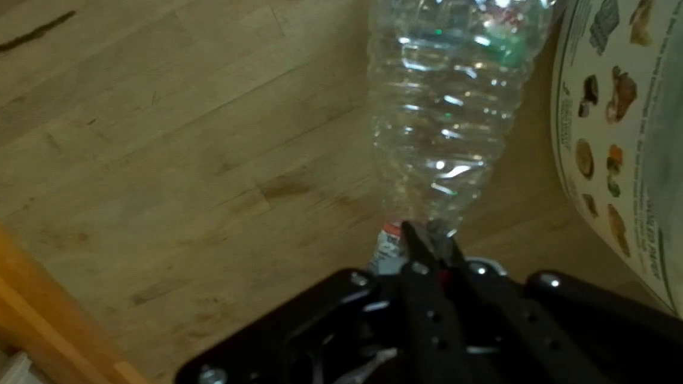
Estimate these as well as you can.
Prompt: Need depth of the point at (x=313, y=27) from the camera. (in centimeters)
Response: 31.6

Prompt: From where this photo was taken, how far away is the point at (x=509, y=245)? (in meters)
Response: 0.406

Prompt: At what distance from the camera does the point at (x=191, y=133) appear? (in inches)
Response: 13.5

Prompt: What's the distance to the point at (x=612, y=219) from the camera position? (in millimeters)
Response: 288

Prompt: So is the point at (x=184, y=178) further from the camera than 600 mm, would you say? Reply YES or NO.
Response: NO

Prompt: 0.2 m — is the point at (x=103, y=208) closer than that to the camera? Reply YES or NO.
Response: NO

